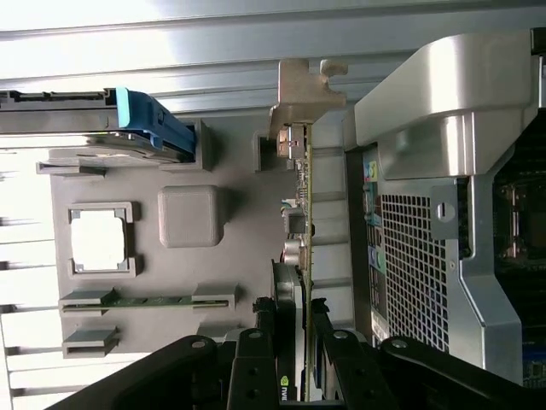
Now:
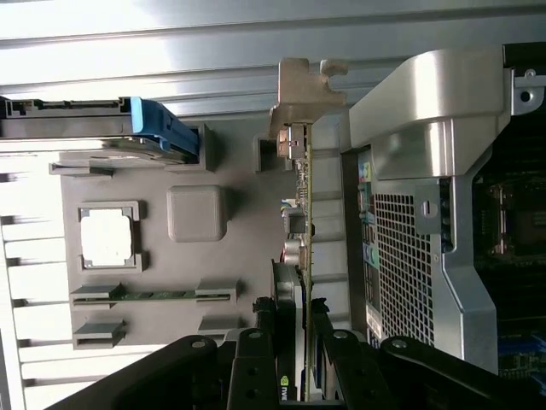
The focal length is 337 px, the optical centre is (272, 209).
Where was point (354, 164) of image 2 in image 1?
[359, 163]
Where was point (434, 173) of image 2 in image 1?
[451, 172]
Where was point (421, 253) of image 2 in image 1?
[434, 259]
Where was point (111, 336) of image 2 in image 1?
[103, 344]
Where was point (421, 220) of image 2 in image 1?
[435, 224]
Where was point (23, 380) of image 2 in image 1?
[11, 390]
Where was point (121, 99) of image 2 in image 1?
[107, 90]
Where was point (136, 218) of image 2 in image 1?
[130, 219]
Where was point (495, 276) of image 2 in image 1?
[507, 281]
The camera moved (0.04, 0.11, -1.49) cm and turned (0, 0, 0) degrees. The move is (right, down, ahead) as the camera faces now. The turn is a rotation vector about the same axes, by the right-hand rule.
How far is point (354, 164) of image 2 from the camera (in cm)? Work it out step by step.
Match in image 1: (359, 163)
Lens distortion: small
Corrected for the turn = (359, 163) rotated by (0, 0, 0) degrees = (359, 163)
Shift in x = 359 − 354 = 5 px, too small to triangulate
Estimated depth ≈ 29.9 cm
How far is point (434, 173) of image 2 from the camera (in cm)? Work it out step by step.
Match in image 1: (451, 172)
Lens distortion: small
Corrected for the turn = (451, 172) rotated by (0, 0, 0) degrees = (451, 172)
Shift in x = 451 − 434 = 17 px
Pixels from centre = 451 − 272 = 179 px
Depth = (focal length × move right − pixels from centre × move ahead) / shift = (337 × 0.04 − 179 × (-1.49)) / 17 = (13.48 − (-266.71)) / 17 = 280.19 / 17 = 16.5 cm
